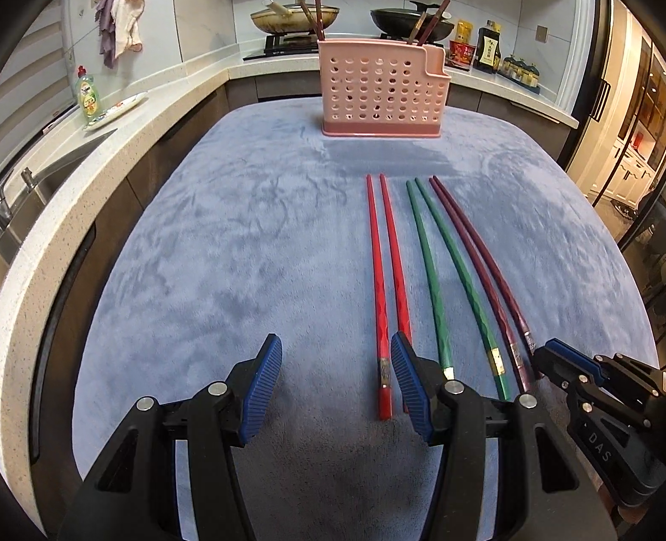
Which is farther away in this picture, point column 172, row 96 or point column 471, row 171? point column 172, row 96
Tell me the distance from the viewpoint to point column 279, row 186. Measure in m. 0.271
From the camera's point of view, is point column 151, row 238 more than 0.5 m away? no
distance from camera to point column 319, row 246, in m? 0.219
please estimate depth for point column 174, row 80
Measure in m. 0.525
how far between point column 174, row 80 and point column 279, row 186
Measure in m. 0.698
